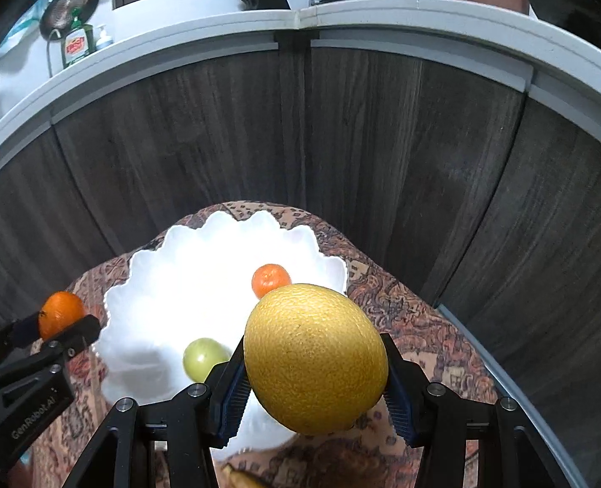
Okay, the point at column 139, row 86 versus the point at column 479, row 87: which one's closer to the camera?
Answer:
The point at column 479, row 87.
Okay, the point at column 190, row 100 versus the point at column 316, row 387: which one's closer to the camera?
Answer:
The point at column 316, row 387.
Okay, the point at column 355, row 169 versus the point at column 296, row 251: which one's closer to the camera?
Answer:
The point at column 296, row 251.
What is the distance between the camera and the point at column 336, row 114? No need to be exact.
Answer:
39 cm.
